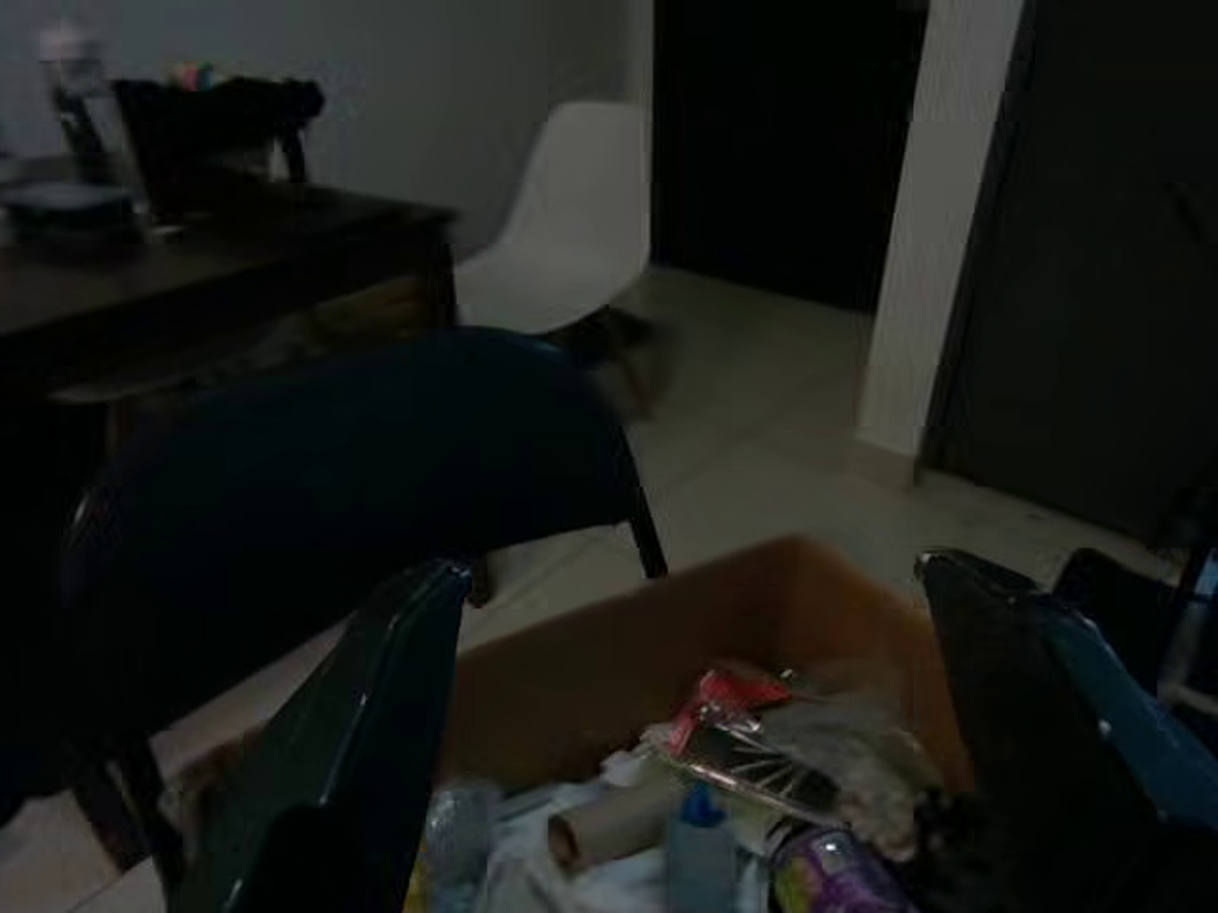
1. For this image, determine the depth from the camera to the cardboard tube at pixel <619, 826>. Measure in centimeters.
The depth is 48.8 cm.
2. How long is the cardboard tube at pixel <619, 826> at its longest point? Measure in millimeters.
Best guess, 90 mm.
